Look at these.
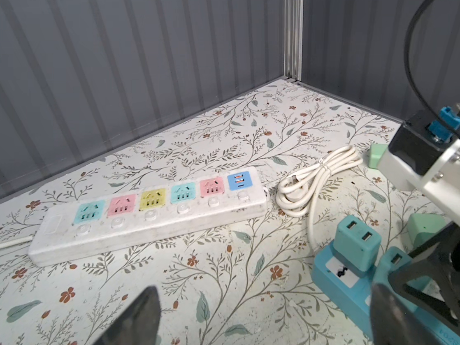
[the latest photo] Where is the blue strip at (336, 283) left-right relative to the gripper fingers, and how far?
7.7 cm right to line up with the blue strip at (336, 283).
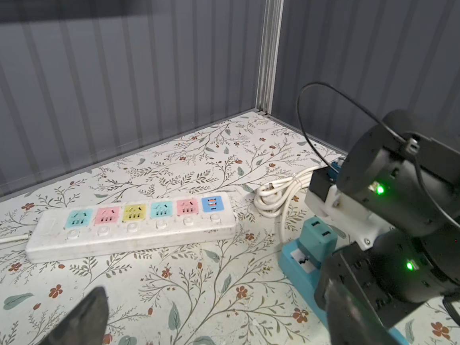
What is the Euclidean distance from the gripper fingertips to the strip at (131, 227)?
I estimate 33.7 cm.
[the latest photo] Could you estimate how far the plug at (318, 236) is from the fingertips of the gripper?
About 27.2 cm.
